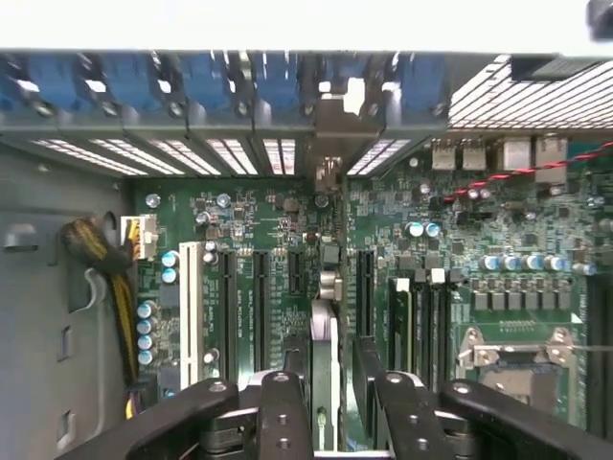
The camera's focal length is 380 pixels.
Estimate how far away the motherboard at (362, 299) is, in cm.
23.1
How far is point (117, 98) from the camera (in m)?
0.107
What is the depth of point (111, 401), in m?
0.207
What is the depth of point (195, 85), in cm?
10.4
